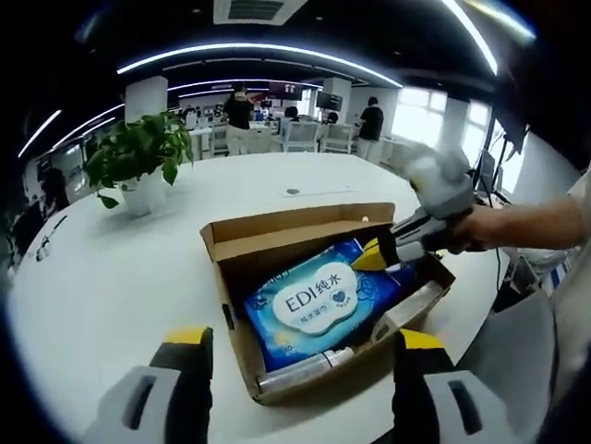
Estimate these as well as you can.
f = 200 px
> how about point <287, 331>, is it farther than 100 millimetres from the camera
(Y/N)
Y
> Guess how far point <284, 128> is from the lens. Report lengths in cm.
Roughly 236.8 centimetres
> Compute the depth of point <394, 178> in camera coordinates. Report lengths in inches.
Roughly 35.4 inches
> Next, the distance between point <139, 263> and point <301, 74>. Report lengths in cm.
Roughly 655.8 centimetres
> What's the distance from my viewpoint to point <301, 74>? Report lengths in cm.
Roughly 432.3 centimetres
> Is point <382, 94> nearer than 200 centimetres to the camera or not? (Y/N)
N
